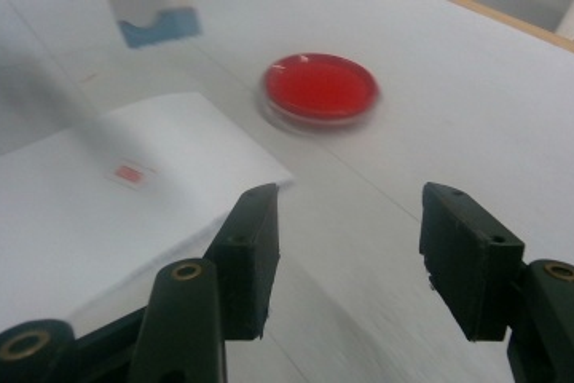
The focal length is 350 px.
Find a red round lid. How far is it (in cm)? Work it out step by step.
Pixel: (321, 86)
Endpoints: (264, 78), (375, 94)
Size in pixels = sqrt((375 - 264)^2 + (94 - 78)^2) = 112 px
True size ≈ 7.3 cm
Distance = focal length * true size / size in pixels = 350 * 7.3 / 112 = 22.8 cm
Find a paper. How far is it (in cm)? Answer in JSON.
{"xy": [106, 193], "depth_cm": 16.3}
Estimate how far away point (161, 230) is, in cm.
15.3
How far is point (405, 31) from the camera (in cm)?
33.4
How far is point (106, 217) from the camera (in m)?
0.155
